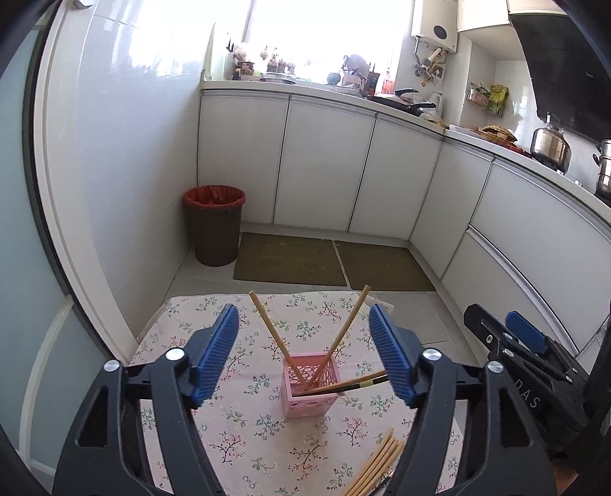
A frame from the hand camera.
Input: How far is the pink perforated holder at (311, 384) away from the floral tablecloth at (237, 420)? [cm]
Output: roughly 13.9 cm
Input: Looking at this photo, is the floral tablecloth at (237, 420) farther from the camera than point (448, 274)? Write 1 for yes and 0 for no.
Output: 0
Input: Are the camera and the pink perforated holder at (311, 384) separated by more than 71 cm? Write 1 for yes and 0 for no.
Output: 0
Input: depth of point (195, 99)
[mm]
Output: roughly 767 mm
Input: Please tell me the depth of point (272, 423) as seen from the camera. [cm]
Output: roughly 30.0 cm
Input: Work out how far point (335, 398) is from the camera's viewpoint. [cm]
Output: roughly 27.7 cm
